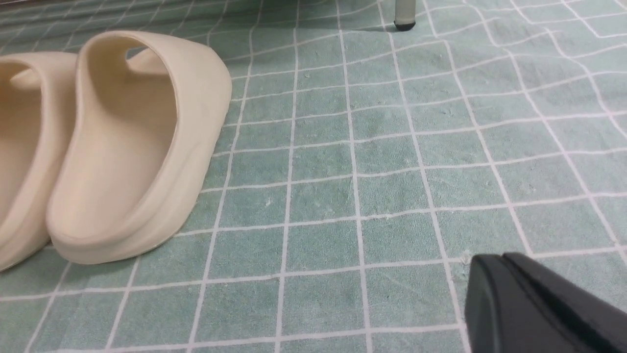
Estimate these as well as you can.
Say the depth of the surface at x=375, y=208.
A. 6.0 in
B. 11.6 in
B
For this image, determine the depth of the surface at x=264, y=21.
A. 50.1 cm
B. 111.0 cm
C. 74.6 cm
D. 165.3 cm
A
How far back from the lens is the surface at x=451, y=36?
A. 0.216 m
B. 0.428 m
B
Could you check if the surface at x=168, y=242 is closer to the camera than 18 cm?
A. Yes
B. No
B
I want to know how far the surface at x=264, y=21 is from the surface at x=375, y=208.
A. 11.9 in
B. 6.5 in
A
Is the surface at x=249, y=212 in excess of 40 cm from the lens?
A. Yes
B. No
B
